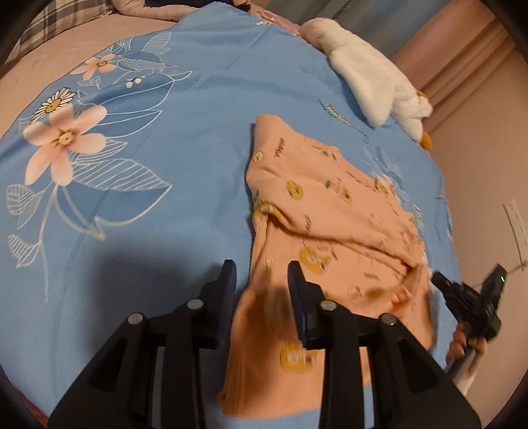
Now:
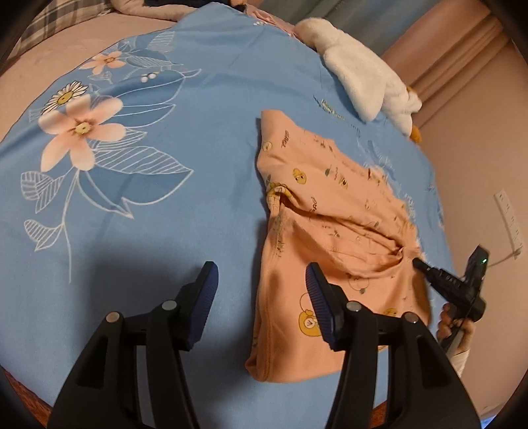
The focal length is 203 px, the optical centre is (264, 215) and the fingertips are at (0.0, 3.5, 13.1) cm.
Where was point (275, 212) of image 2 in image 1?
[261, 234]
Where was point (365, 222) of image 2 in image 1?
[367, 241]
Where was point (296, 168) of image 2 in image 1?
[291, 181]
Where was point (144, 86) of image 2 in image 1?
[129, 92]
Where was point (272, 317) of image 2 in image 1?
[245, 355]
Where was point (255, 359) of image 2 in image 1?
[225, 393]
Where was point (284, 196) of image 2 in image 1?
[272, 216]
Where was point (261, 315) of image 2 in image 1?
[234, 352]
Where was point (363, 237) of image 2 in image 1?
[364, 257]
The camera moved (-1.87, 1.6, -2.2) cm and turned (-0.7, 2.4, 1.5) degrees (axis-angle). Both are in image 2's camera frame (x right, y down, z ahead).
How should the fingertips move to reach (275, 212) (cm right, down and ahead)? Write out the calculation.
Match in image 1: (261, 234)
Lens distortion: small
Corrected for the turn = (261, 234) rotated by (0.7, -2.4, -1.5) degrees = (253, 232)
Parallax in x = 253 - 275 = -22 px
Pixels from centre = 253 - 264 = -11 px
Depth = (focal length · move right - pixels from centre · move ahead) / parallax = (203 · (-1.87) - (-11) · (-2.2)) / (-22) = (-379.61 - 24.2) / (-22) = -403.81 / (-22) = 18.4 cm
Right of the camera = (x - centre x) · depth / focal length = (275 - 264) · 18.4 / 203 = 1.0 cm
Down from the camera = (y - centre y) · depth / focal length = (212 - 215) · 18.4 / 203 = -0.3 cm
From the fingertips = (right, down, depth) - fingertips = (1.0, -0.3, 18.4) - (0.0, 3.5, 13.1) = (1.0, -3.8, 5.3) cm
Would closing now pinch that exact spot? no
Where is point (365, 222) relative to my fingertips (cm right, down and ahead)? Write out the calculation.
Match in image 1: (367, 241)
Lens distortion: too large to triangulate
Depth by eye ≈ 24.4 cm
Right of the camera ≈ 13.3 cm
Down from the camera ≈ 0.9 cm
From the fingertips = (right, down, depth) - fingertips = (13.3, 0.9, 24.4) - (0.0, 3.5, 13.1) = (13.3, -2.6, 11.3) cm
Would closing now pinch that exact spot? no
